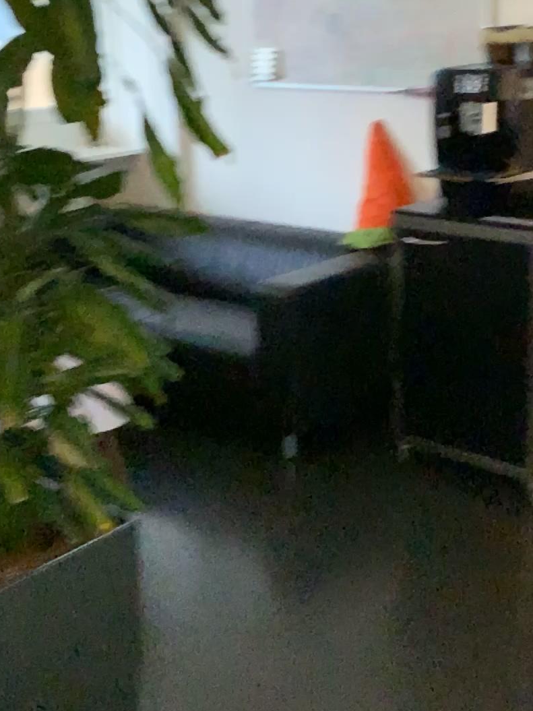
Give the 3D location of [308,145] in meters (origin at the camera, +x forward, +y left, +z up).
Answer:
(4.39, -0.17, 0.87)

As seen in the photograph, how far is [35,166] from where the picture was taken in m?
1.62

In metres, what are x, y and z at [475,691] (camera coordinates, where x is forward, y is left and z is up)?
(2.54, -0.49, -0.79)

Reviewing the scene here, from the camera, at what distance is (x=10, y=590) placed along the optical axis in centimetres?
165

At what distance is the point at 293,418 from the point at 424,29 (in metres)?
1.50

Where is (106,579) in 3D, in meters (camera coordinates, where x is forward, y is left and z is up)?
(1.82, 0.27, -0.37)

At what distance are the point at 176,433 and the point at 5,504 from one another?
2.47m

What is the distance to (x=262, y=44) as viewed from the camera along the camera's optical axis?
14.3ft

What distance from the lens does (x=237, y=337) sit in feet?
12.2

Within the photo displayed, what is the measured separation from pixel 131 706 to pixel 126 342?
737mm

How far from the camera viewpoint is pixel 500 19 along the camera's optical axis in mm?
3654

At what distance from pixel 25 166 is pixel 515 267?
1.94 meters

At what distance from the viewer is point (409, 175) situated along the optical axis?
4066 mm

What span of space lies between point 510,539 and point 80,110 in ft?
7.32

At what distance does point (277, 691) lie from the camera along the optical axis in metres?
2.57

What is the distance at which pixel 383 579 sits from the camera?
3.04 m

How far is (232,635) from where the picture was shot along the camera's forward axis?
281 centimetres
